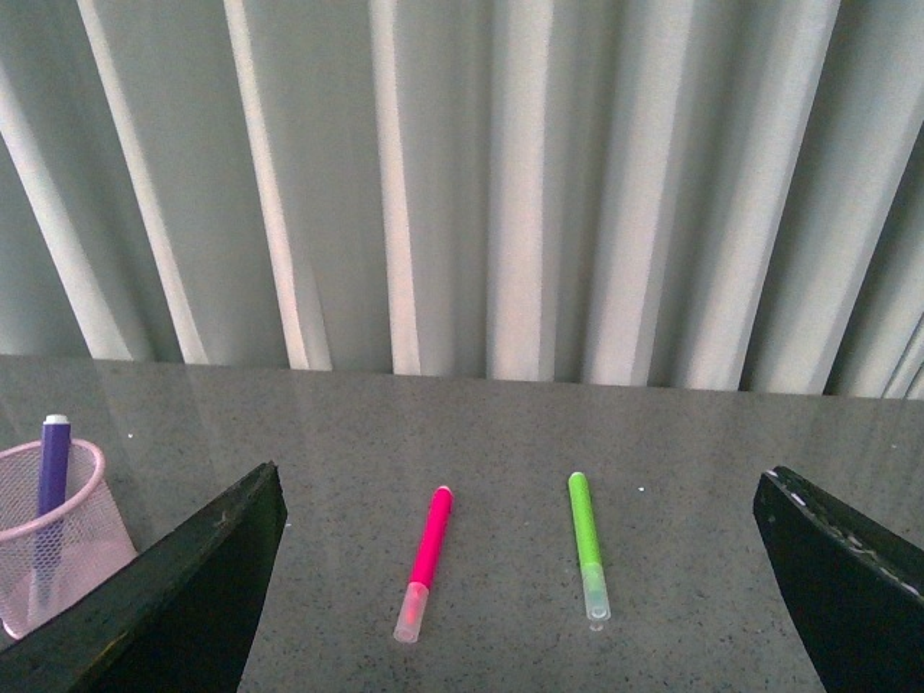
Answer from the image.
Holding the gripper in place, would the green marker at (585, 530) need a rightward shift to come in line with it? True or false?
False
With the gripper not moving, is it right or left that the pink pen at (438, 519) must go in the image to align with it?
right
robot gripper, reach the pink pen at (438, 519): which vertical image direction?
down
